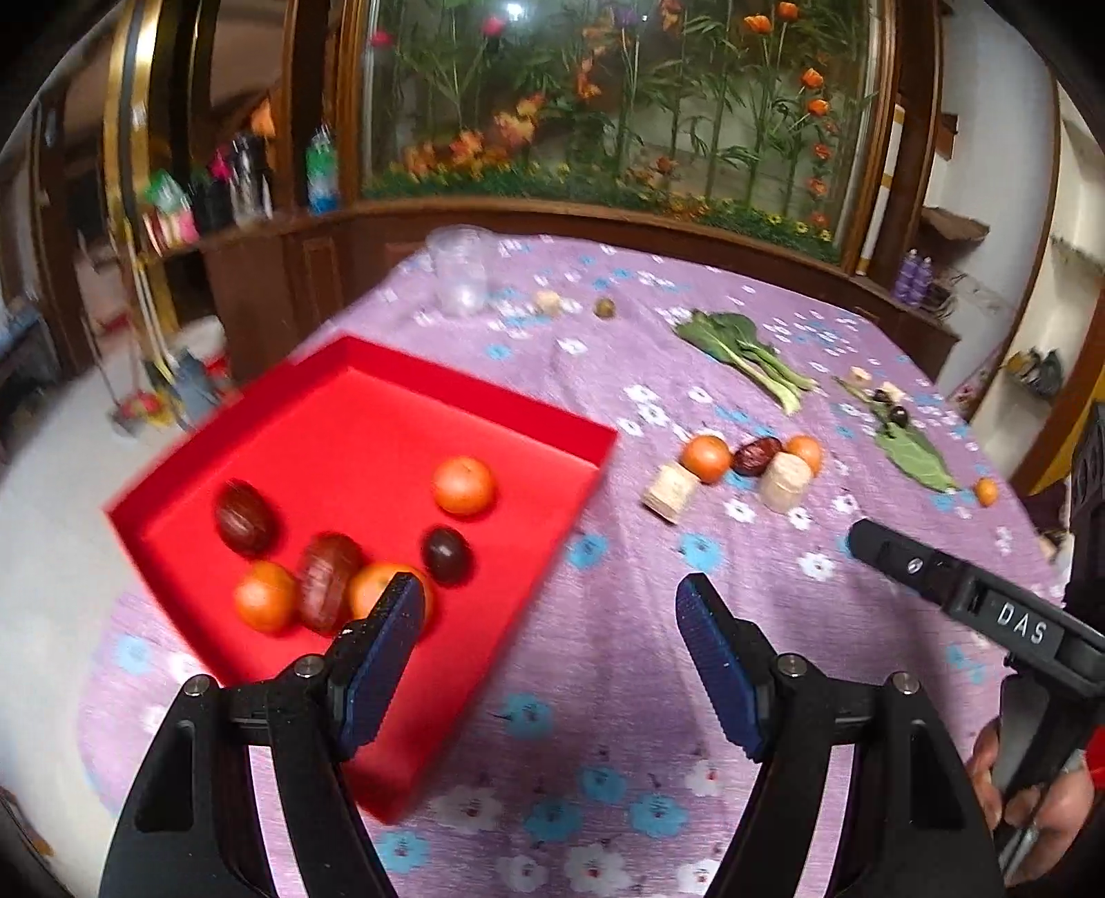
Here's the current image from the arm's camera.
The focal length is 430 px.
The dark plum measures twenty-three millimetres across.
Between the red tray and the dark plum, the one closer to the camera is the dark plum.
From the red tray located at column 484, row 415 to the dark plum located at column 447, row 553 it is one hundred twenty-six millimetres.
